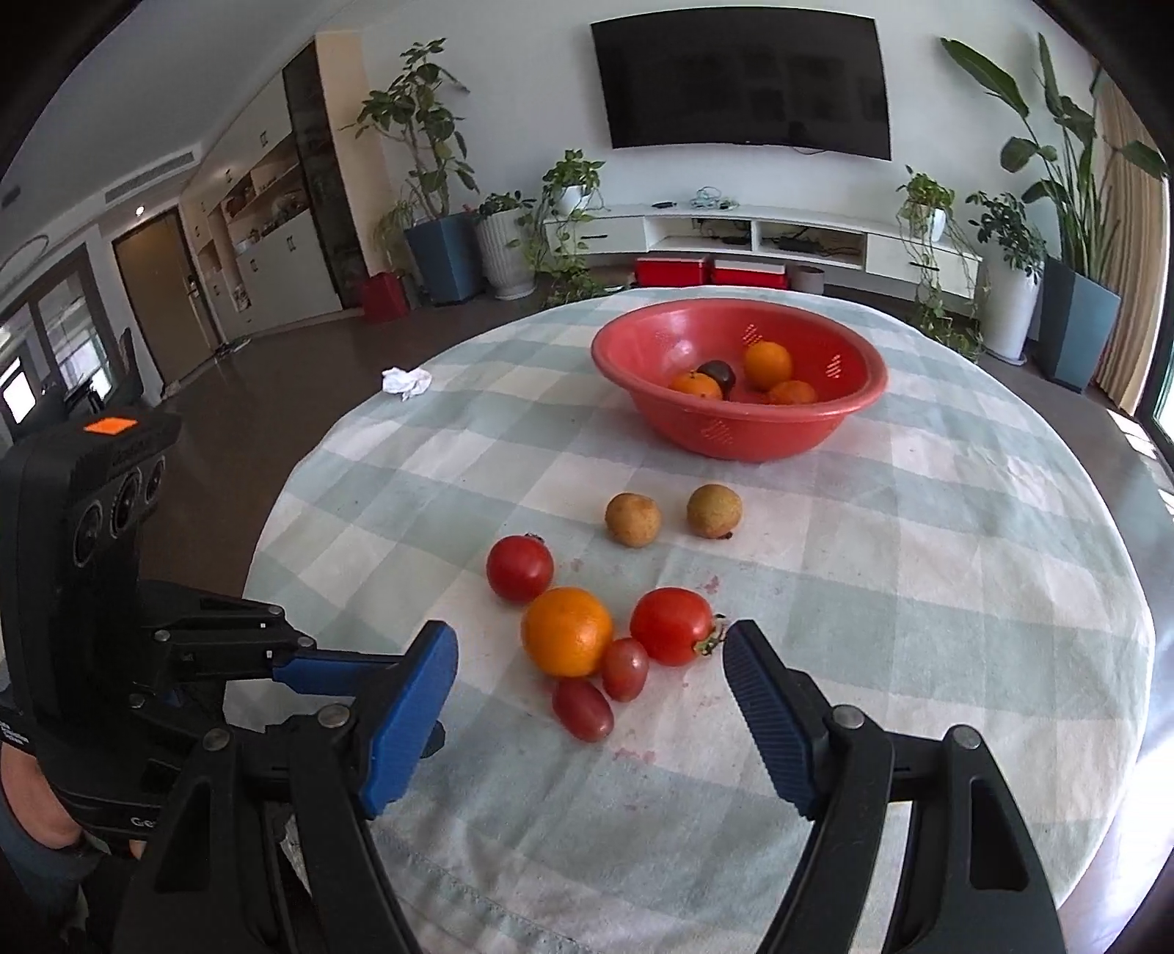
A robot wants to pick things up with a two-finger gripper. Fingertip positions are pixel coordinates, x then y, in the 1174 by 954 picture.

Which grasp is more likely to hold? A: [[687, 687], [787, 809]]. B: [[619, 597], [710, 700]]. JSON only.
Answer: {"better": "B", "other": "misses"}

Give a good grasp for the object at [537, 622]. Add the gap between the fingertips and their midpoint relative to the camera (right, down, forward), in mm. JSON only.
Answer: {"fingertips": [[518, 663], [729, 621]], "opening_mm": 90, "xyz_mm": [15, 56, 179]}

